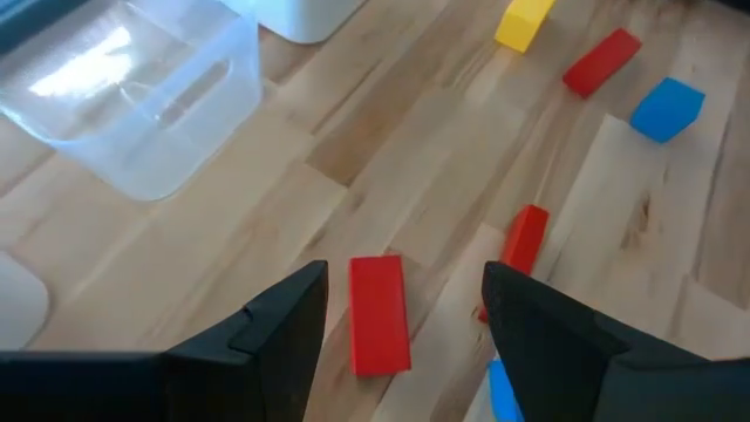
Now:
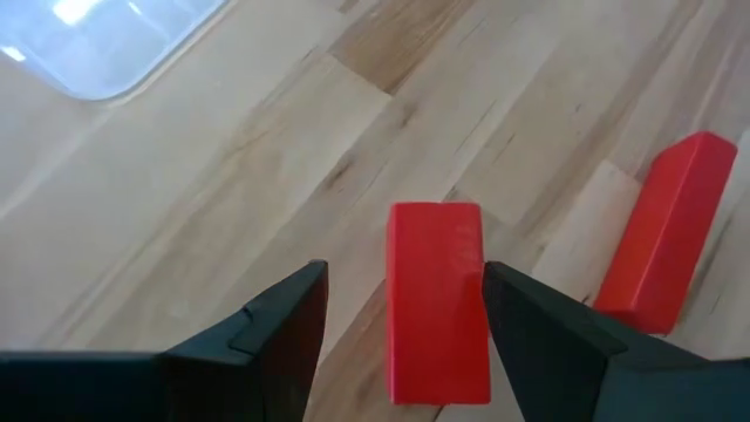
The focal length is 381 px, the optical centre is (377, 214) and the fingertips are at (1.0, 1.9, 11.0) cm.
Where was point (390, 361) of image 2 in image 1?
[352, 355]
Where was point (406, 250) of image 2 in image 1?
[359, 286]
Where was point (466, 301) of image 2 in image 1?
[396, 317]
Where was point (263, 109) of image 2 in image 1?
[265, 200]
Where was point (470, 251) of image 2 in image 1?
[396, 285]
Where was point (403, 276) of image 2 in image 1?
[358, 304]
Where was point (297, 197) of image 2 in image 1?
[290, 257]
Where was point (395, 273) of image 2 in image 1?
[353, 302]
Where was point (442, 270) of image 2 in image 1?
[381, 299]
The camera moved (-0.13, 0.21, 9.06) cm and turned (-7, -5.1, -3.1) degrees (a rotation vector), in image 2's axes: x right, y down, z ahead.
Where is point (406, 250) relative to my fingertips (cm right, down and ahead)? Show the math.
Match in image 1: (359, 286)
Lens distortion: small, but the parallax is too slight for a reliable depth
Depth: about 11.9 cm
Right of the camera = (x - centre x) * depth / focal length = (406 - 377) * 11.9 / 381 = 0.9 cm
Down from the camera = (y - centre y) * depth / focal length = (250 - 214) * 11.9 / 381 = 1.1 cm
From the fingertips = (right, down, depth) - fingertips = (0.9, 1.1, 11.9) - (1.0, 1.9, 11.0) = (-0.1, -0.8, 0.9) cm
Between the fingers? maybe
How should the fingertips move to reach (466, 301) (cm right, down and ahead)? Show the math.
Match in image 1: (396, 317)
Lens distortion: small
Corrected for the turn = (396, 317) rotated by (7, 5.1, 3.1) degrees = (425, 271)
Disparity in x = 425 - 466 = -41 px
Pixels from centre = 425 - 377 = 48 px
Depth = (focal length * move right - pixels from centre * move ahead) / disparity = (381 * (-0.13) - 48 * 9.06) / (-41) = (-49.53 - 434.88) / (-41) = -484.41 / (-41) = 11.8 cm
Right of the camera = (x - centre x) * depth / focal length = (466 - 377) * 11.8 / 381 = 2.8 cm
Down from the camera = (y - centre y) * depth / focal length = (301 - 214) * 11.8 / 381 = 2.7 cm
From the fingertips = (right, down, depth) - fingertips = (2.8, 2.7, 11.8) - (1.0, 1.9, 11.0) = (1.8, 0.8, 0.8) cm
Between the fingers? maybe
